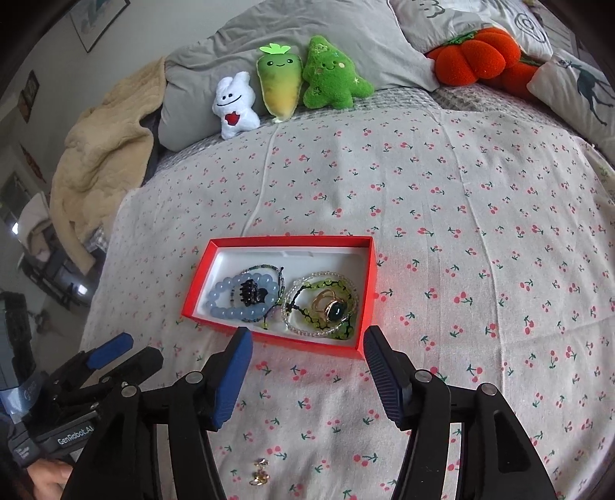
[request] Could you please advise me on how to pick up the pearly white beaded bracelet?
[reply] Lift it gently without pulling hard, so its string doesn't snap and it doesn't snag the other jewelry.
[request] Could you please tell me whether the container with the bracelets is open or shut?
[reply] It is open.
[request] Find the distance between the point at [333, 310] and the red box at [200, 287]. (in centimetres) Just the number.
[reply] 14.9
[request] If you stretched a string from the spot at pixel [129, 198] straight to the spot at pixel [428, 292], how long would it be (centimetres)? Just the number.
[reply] 81.8
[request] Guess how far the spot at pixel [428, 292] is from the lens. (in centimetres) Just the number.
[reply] 20.2
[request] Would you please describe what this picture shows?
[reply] A two-jawed gripper is held above a bed with a cherry-print cover, on which there is an open red-rimmed box of bracelets, with plush toys and pillows at the far end.
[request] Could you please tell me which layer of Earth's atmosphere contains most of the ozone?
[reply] The stratosphere
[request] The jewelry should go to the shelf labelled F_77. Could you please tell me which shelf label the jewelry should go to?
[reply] F_77
